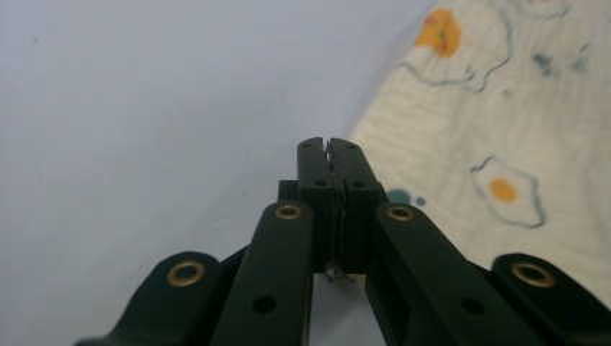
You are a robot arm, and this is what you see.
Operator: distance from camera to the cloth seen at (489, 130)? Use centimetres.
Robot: 13.9 cm.
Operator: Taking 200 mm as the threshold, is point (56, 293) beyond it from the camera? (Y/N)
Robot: N.
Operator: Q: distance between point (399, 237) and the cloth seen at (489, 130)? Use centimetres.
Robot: 9.8 cm.
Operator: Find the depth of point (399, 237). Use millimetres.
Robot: 69 mm.
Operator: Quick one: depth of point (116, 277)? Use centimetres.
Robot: 10.0 cm.
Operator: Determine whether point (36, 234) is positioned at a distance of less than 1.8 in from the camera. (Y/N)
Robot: N.
